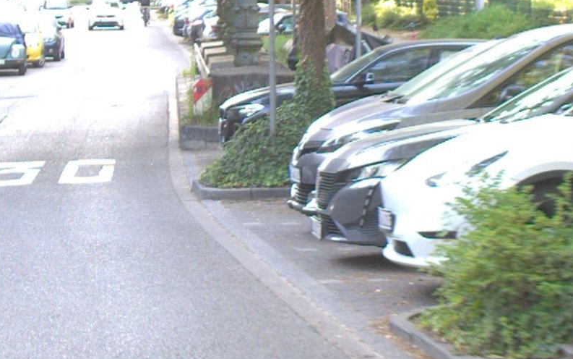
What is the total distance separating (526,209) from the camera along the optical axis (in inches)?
489

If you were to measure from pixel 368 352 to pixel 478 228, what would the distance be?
62.7 inches

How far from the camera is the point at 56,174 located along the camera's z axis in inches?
1116

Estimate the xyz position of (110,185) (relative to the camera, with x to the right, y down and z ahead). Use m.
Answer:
(-1.87, 0.07, 26.38)

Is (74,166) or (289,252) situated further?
(74,166)

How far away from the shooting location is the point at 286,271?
17.1 metres

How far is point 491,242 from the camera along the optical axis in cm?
1251

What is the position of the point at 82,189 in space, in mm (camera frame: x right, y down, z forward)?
(-2152, 112, 26091)

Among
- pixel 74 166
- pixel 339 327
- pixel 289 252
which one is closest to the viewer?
pixel 339 327

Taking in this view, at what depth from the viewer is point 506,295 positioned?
12.6 m

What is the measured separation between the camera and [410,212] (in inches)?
585

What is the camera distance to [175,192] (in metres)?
24.9

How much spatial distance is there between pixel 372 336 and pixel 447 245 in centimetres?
115

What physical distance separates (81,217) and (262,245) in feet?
12.6

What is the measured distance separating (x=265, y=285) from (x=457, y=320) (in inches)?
149

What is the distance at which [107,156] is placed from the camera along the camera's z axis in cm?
3124

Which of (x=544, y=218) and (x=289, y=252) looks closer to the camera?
(x=544, y=218)

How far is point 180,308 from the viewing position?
15005 mm

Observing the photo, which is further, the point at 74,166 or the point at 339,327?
the point at 74,166

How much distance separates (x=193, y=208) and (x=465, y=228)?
883 centimetres

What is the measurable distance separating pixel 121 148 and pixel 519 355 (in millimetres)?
20917

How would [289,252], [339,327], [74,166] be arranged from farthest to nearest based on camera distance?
1. [74,166]
2. [289,252]
3. [339,327]

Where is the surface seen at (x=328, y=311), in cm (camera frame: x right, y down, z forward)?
(25, 77, 1462)
